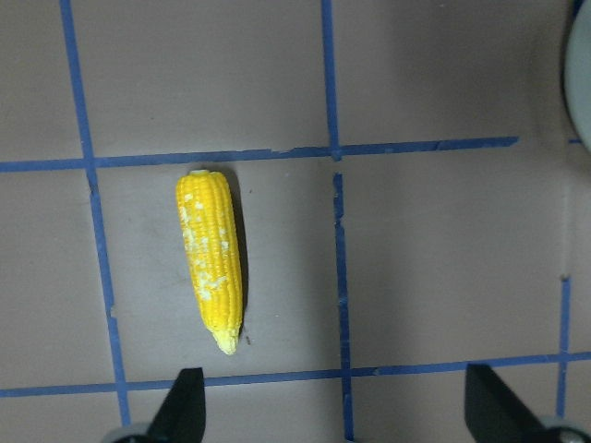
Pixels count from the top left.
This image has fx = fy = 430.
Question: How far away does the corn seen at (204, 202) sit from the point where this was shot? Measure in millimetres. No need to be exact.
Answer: Roughly 378 millimetres.

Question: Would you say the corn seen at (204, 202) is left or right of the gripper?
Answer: Left.

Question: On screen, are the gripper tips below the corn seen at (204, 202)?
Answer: Yes.

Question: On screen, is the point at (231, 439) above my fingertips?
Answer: No.

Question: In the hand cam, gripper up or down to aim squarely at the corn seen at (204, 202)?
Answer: Up.

